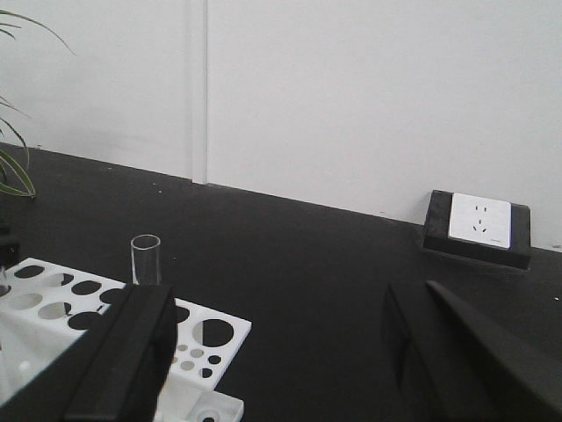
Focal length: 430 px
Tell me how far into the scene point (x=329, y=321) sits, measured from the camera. 19.6 inches.
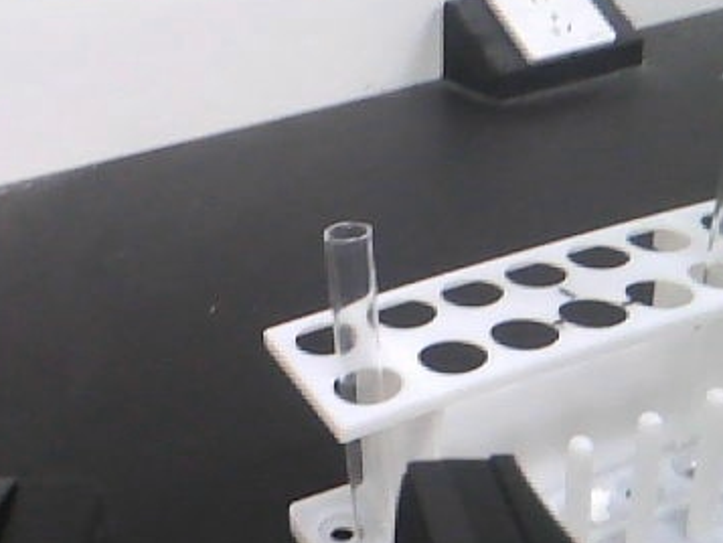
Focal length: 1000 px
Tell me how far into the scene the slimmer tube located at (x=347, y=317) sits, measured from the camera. 13.0 inches.
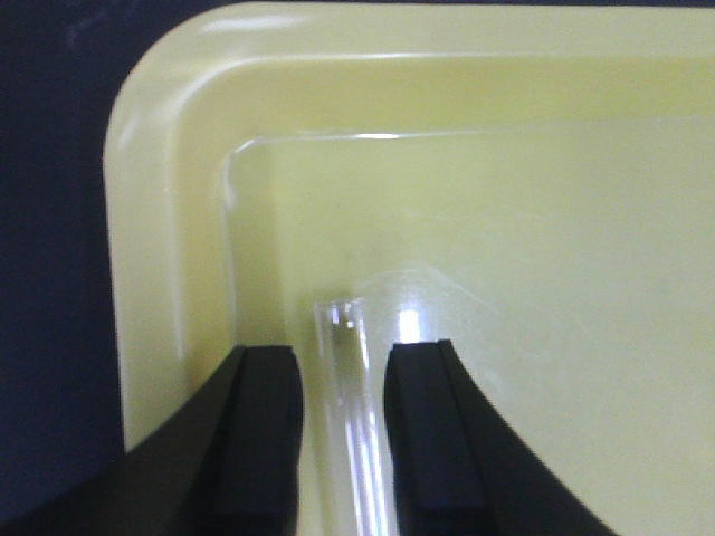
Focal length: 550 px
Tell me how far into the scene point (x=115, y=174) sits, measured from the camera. 5.0 inches.
